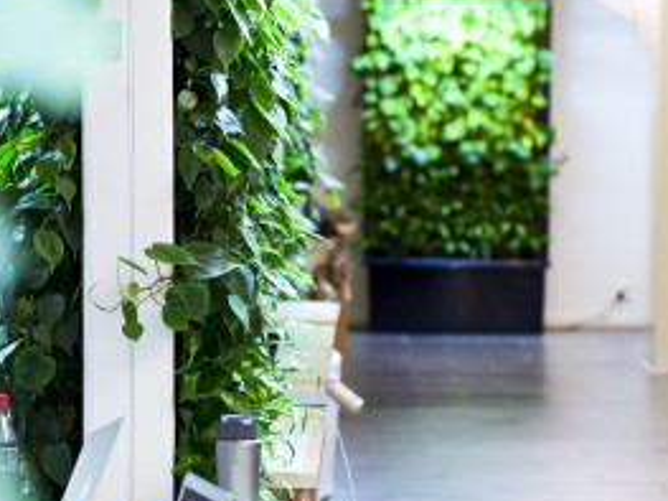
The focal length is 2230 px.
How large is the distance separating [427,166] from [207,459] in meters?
12.4

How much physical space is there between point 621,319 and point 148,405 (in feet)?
43.4

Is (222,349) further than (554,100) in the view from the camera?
No

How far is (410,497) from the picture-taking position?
9.98m

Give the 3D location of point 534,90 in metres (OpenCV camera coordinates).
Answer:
(1.60, -1.27, 17.86)

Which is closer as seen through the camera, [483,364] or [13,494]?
[13,494]

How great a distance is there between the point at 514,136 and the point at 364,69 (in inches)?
51.0

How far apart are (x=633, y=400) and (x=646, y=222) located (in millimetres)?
4879

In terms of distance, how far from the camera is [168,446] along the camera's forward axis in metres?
5.25

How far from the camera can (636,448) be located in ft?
37.7

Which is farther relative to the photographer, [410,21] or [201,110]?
[410,21]

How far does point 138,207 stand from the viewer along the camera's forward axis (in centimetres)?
525

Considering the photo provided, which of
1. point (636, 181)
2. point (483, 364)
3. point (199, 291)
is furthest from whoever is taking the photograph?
point (636, 181)

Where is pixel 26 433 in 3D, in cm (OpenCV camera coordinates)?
(-76, 45, 545)

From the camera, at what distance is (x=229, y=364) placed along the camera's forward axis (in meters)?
5.40

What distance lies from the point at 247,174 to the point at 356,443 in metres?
6.10

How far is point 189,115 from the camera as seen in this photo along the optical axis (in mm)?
5380

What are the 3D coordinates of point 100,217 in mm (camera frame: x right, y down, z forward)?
(-552, -78, 5247)

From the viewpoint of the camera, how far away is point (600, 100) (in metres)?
18.0

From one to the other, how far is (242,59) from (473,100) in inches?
482

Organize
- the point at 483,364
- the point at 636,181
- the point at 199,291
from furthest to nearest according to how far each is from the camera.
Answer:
the point at 636,181, the point at 483,364, the point at 199,291

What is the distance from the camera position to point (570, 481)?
1046 cm

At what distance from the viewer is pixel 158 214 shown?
5249 millimetres
